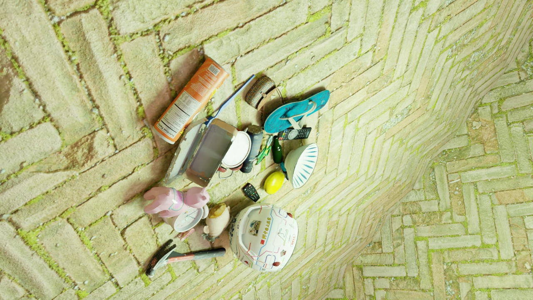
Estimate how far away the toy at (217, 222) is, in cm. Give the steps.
Edges: (224, 203), (208, 241)
Physical size parallel to the image plane ≈ 13.3 cm
Size in pixels = √((224 − 208)² + (241 − 203)²) = 41 px
Focal length ≈ 380 px
Depth = focal length × physical size ÷ size in pixels = 380 × 13.3 ÷ 41 = 123.3 cm
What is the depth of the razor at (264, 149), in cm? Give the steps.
Edges: (262, 129), (259, 163)
Physical size parallel to the image plane ≈ 10.8 cm
Size in pixels = √((262 − 259)² + (163 − 129)²) = 34 px
Depth = focal length × physical size ÷ size in pixels = 380 × 10.8 ÷ 34 = 120.7 cm
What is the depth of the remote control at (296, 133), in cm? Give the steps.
Edges: (277, 134), (310, 132)
Physical size parallel to the image plane ≈ 11.0 cm
Size in pixels = √((310 − 277)² + (134 − 132)²) = 33 px
Depth = focal length × physical size ÷ size in pixels = 380 × 11.0 ÷ 33 = 126.7 cm
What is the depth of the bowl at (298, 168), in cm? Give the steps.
Edges: (300, 146), (300, 187)
Physical size parallel to the image plane ≈ 14.5 cm
Size in pixels = 187 − 146 = 41 px
Depth = focal length × physical size ÷ size in pixels = 380 × 14.5 ÷ 41 = 134.4 cm
